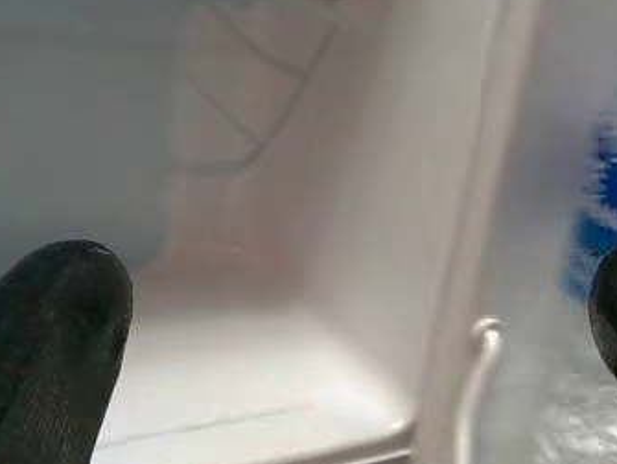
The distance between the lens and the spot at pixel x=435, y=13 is 11.5in.
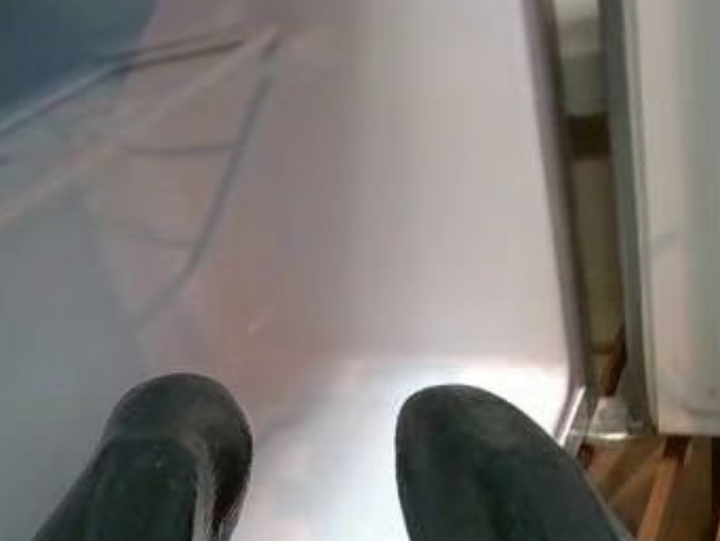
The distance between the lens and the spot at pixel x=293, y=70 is 15.0in.
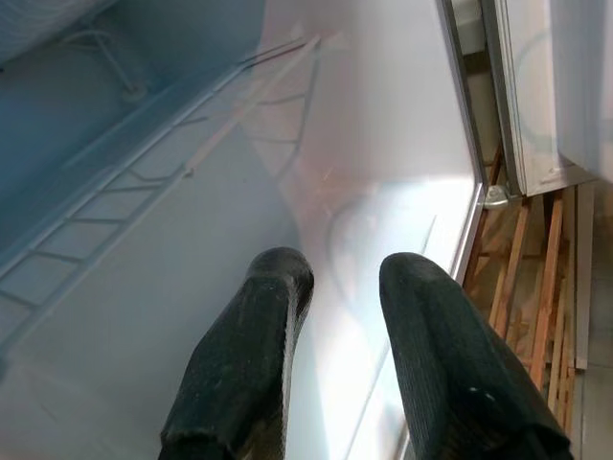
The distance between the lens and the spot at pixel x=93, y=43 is 15.8in.
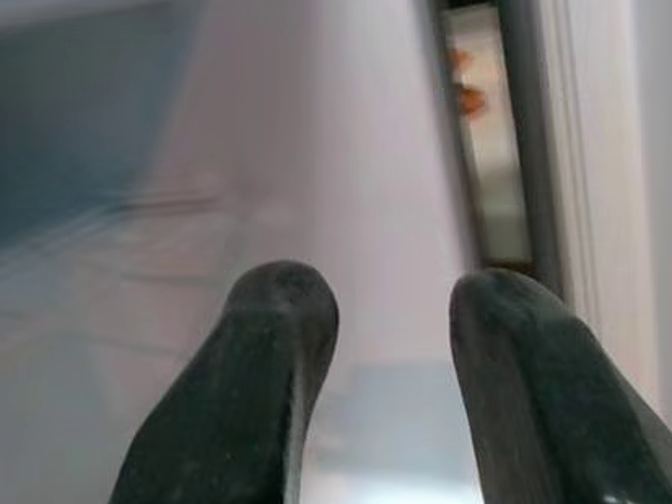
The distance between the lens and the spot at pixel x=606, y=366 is 2.7in.
